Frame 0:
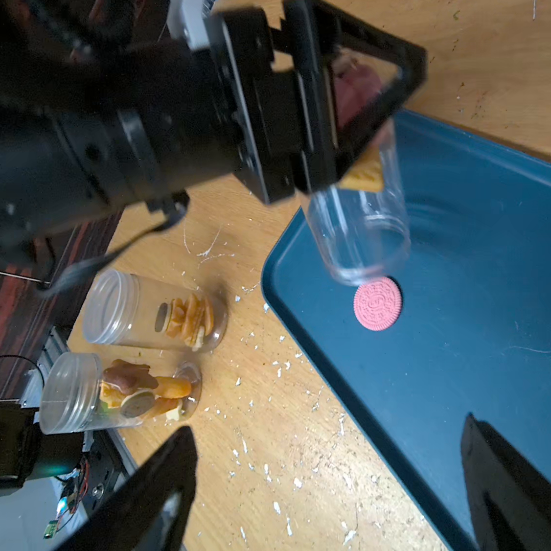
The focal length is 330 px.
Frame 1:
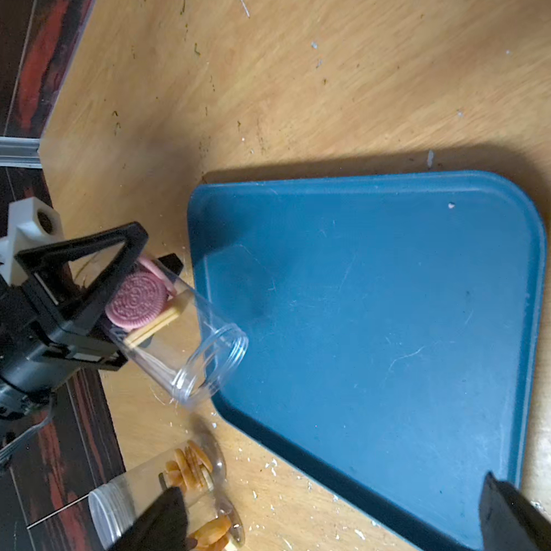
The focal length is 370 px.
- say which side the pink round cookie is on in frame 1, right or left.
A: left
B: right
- A
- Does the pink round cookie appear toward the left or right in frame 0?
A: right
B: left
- A
